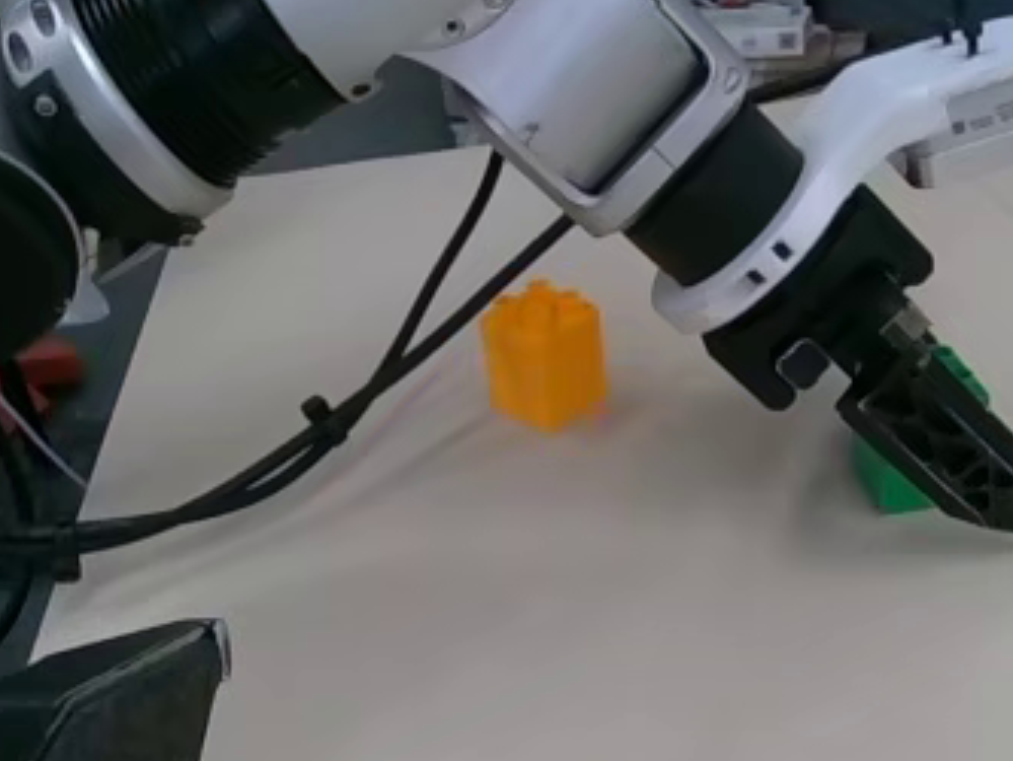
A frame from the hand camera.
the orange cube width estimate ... 4.1 centimetres
